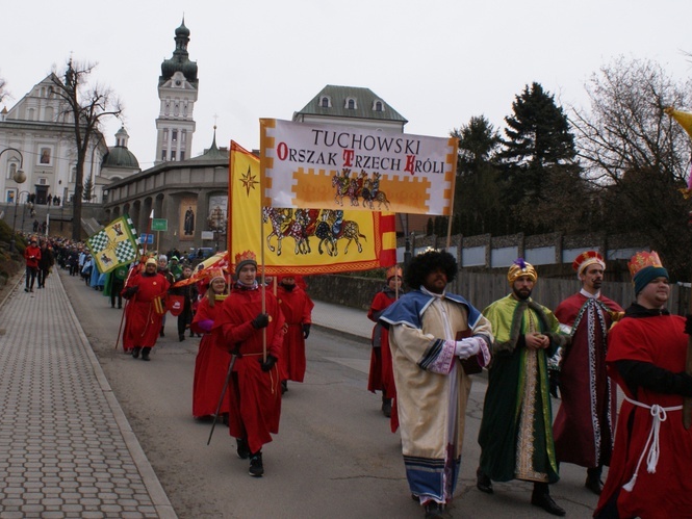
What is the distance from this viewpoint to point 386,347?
887 centimetres

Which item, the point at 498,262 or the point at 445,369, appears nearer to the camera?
the point at 445,369

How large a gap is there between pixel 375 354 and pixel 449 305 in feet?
13.2

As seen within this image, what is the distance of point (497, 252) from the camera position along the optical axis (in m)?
27.6

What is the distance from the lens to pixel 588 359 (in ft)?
20.3

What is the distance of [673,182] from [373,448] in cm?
1532

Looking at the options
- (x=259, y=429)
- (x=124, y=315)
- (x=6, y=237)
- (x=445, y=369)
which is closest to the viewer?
(x=445, y=369)

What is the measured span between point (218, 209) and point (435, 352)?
41581 mm

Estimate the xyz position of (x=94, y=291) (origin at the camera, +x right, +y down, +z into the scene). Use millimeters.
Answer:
(-10470, 1341, 32308)

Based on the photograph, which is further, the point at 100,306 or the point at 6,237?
the point at 6,237

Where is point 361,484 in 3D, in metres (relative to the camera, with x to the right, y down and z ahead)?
(0.13, 1.81, 6.24)

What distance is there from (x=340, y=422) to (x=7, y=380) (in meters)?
4.60

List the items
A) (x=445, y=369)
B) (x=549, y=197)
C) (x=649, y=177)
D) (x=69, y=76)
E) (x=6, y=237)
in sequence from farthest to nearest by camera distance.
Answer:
(x=69, y=76), (x=6, y=237), (x=549, y=197), (x=649, y=177), (x=445, y=369)

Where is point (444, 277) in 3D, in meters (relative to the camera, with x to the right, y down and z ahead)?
(0.71, 0.13, 5.51)

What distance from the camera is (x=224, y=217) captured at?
54188 mm

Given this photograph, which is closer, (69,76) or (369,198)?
(369,198)

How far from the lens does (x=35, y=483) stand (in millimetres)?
5646

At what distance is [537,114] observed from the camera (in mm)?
51667

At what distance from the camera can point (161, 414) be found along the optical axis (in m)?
8.81

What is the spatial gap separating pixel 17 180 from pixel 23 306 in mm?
11477

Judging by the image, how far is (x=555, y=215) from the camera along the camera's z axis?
23.4m

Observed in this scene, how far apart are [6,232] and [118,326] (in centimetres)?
2573

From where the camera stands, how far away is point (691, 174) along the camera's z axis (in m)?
4.55
